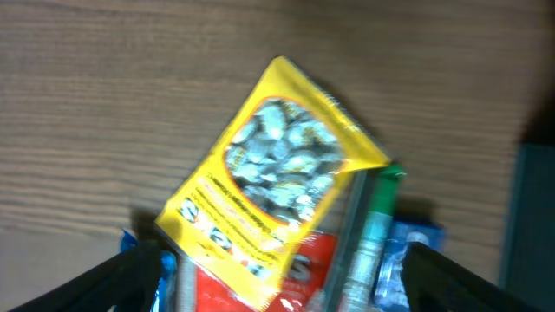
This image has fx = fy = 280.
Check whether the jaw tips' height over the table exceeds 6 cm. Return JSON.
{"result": true}
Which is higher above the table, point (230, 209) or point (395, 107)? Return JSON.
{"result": "point (230, 209)"}
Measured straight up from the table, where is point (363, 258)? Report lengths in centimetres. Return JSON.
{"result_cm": 2.8}
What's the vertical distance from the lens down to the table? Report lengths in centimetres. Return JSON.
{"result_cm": 22.7}
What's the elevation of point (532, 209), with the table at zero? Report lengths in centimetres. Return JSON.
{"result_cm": 1.9}
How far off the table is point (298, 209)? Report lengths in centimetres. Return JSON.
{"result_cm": 3.3}
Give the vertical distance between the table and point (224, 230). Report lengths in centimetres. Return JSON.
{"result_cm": 2.5}
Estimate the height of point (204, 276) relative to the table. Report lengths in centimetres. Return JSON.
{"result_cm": 2.2}
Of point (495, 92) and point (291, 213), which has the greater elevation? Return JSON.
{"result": "point (291, 213)"}
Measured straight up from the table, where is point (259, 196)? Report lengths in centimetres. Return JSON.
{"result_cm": 2.8}
